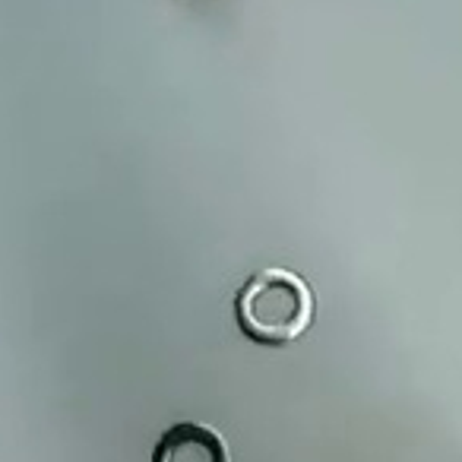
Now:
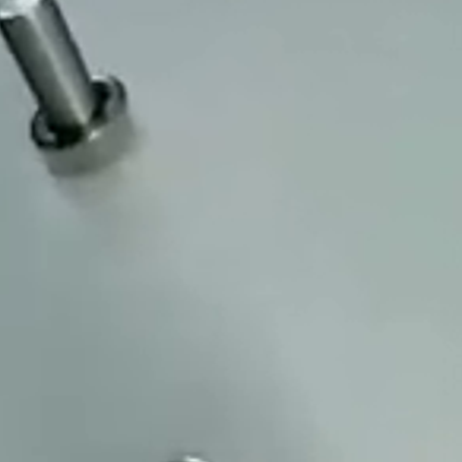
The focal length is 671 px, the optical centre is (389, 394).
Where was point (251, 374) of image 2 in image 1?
[356, 196]
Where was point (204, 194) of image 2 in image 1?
[325, 23]
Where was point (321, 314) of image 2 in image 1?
[436, 149]
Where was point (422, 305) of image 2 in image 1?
out of view
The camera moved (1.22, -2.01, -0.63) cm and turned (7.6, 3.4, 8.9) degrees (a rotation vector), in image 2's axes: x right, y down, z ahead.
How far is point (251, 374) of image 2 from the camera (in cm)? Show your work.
In image 1: (356, 196)
Lens distortion: too large to triangulate
Estimated depth ≈ 17.3 cm
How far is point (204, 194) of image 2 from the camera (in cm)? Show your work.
In image 1: (325, 23)
Lens distortion: too large to triangulate
Estimated depth ≈ 19.6 cm
